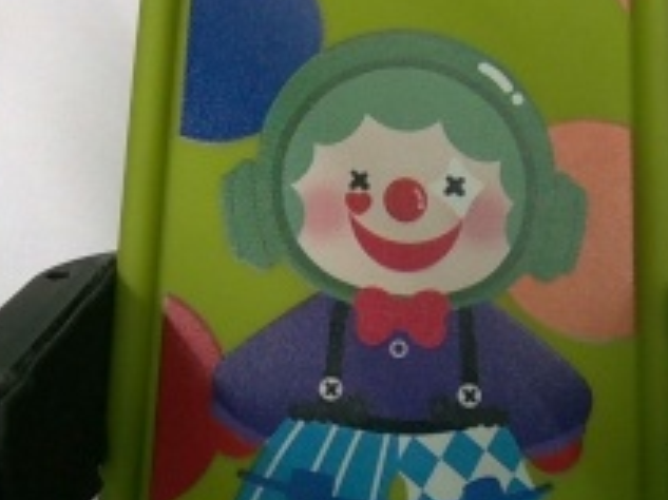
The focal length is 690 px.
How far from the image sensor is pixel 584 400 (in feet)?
0.264

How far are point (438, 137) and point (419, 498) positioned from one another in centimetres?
4.2

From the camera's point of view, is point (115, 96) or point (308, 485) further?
point (115, 96)

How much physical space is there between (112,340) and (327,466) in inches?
1.15

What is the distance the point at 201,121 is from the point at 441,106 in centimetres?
2.9

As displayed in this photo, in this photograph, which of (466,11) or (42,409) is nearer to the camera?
(42,409)

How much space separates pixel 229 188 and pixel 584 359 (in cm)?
4.6

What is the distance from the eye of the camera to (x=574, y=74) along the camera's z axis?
0.279 ft

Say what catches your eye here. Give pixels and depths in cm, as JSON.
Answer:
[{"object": "lime-green phone case", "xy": [409, 99], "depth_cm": 8.4}]

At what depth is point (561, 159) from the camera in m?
0.084

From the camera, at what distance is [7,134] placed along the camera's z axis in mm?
161

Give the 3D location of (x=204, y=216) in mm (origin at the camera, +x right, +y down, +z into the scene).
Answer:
(-16, -4, 82)

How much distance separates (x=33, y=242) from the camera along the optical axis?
0.511ft

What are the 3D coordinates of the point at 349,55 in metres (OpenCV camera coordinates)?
(0.002, -0.024, 0.084)

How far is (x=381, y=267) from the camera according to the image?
8.1cm

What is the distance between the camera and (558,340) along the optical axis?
0.267 ft

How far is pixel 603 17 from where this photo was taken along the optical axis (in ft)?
0.283

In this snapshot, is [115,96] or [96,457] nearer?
[96,457]
